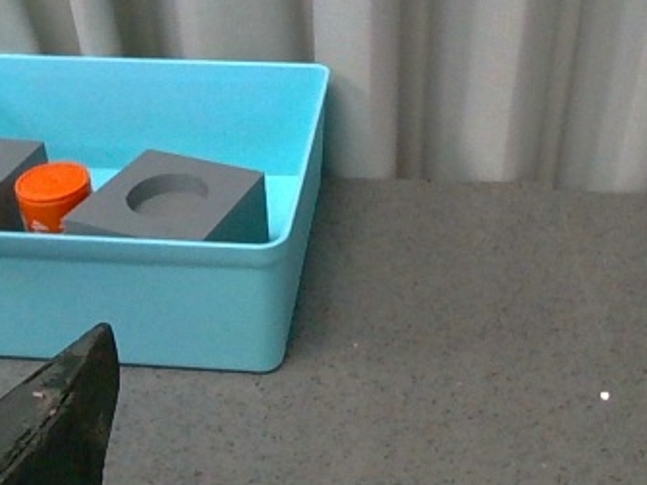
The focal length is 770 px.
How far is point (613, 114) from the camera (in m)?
0.62
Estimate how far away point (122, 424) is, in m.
0.42
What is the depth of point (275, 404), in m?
0.43
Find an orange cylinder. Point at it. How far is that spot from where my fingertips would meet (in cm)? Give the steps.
Where the fingertips would meet: pixel (414, 344), depth ~ 10.0 cm
Orange cylinder: pixel (51, 190), depth ~ 47.5 cm
Forward = object depth - fingertip depth = 47.5 - 10.0 = 37.5 cm
Right of the fingertips ~ -19.5 cm
Down from the fingertips ~ -1.1 cm
Straight-line distance = sqrt(forward**2 + right**2 + down**2) = sqrt(37.5**2 + (-19.5)**2 + (-1.1)**2) = 42.3 cm
